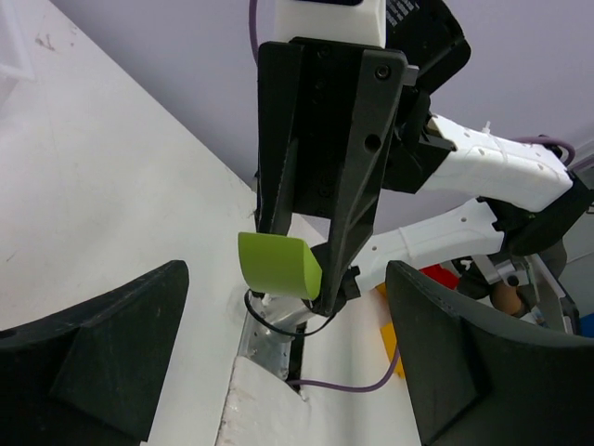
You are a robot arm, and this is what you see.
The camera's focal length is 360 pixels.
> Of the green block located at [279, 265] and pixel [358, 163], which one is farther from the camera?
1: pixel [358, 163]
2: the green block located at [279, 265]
1
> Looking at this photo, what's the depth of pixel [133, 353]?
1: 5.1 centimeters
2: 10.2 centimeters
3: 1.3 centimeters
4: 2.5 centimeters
2
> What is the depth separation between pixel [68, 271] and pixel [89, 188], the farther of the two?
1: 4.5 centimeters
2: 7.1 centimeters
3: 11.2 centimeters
2
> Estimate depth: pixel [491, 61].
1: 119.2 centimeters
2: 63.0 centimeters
2
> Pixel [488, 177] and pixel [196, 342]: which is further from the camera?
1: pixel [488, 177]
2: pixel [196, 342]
2
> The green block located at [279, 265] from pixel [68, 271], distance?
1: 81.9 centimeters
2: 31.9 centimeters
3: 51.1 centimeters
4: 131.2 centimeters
2
